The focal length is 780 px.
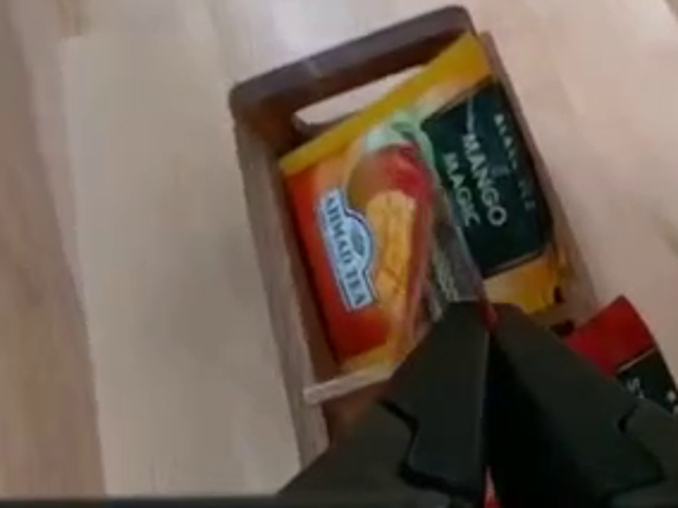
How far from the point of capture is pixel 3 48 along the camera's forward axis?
1.058 feet

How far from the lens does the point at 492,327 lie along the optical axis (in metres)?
0.09

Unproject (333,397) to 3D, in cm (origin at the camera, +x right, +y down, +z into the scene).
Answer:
(-0.1, 3.4, 18.8)

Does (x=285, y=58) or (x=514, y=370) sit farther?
(x=285, y=58)

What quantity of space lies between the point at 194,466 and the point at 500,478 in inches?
6.60

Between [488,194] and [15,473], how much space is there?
0.586ft

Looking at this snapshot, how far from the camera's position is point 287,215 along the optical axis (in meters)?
0.21

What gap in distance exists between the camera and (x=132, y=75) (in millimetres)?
300

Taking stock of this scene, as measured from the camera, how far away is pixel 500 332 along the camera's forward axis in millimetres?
92

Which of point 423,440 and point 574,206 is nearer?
point 423,440

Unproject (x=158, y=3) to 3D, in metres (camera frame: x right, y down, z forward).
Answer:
(-0.071, -0.100, 0.309)

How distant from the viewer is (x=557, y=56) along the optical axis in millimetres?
252

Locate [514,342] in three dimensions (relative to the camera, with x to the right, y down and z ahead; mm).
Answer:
(20, 10, 89)

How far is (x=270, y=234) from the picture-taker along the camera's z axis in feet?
0.68

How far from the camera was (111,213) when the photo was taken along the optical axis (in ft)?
0.92

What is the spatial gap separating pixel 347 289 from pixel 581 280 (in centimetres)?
6.2

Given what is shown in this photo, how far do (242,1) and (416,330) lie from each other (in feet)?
0.56

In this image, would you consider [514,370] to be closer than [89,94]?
Yes

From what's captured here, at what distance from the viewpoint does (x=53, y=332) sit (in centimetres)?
27.1

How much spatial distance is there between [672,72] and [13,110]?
245 millimetres

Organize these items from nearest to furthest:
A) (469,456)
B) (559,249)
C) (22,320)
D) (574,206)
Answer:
1. (469,456)
2. (559,249)
3. (574,206)
4. (22,320)

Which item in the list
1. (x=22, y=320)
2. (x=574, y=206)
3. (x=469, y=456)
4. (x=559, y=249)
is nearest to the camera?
(x=469, y=456)

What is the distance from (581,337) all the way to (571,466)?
0.327ft
